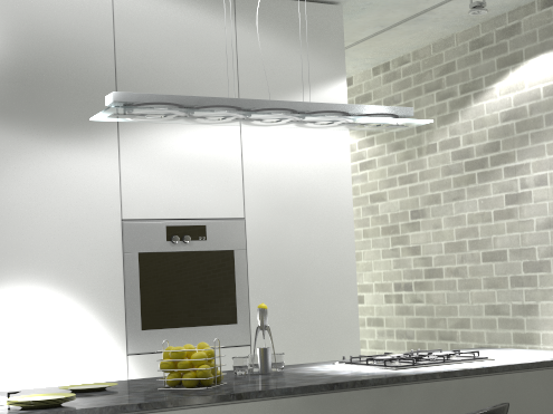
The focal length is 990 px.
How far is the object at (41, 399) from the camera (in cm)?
320.1
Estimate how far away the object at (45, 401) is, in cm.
320.0
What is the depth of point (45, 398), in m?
3.19
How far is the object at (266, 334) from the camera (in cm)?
404.1
